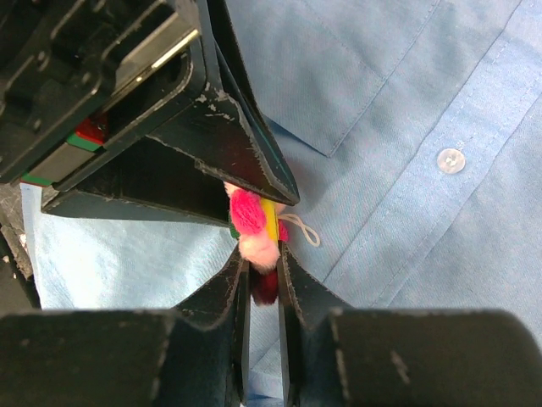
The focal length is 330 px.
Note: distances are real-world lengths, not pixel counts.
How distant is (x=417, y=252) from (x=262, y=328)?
0.256 feet

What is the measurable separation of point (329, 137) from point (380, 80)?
0.036 metres

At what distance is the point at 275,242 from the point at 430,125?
0.087m

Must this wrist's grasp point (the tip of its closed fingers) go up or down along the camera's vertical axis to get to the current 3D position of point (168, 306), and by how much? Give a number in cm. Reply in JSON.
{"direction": "down", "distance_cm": 3.0}

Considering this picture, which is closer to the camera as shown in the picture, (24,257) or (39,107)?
(39,107)

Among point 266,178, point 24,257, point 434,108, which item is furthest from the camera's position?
point 24,257

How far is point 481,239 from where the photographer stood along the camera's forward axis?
0.139 meters

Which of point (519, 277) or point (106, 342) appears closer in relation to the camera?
point (106, 342)

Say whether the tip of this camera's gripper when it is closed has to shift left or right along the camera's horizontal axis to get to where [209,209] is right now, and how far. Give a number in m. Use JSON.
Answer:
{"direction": "left", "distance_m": 0.024}

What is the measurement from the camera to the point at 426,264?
0.469 feet

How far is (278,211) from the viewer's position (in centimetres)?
15.2

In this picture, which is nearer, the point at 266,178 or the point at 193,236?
the point at 266,178

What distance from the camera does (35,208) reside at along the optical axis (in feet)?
0.609

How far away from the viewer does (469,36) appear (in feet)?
0.486

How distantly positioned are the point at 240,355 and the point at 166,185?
75 millimetres

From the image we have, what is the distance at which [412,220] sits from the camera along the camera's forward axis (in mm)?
145

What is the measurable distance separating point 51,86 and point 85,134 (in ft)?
0.038

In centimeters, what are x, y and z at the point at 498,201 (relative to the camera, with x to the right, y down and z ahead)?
(9.7, -0.1, 13.9)

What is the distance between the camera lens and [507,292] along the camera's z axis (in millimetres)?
136

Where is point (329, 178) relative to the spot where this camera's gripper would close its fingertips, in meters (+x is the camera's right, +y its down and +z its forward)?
(0.030, -0.033, 0.006)

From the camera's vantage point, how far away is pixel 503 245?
137 millimetres

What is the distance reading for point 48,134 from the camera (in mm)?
69

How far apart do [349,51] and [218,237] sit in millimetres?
110

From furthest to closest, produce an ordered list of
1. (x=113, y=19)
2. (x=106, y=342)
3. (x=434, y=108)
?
(x=434, y=108) → (x=113, y=19) → (x=106, y=342)

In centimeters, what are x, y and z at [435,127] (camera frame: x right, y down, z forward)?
(7.5, -3.4, 14.8)

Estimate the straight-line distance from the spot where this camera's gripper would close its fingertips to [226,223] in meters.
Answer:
0.021

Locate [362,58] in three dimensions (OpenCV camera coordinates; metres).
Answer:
(0.044, -0.069, 0.158)
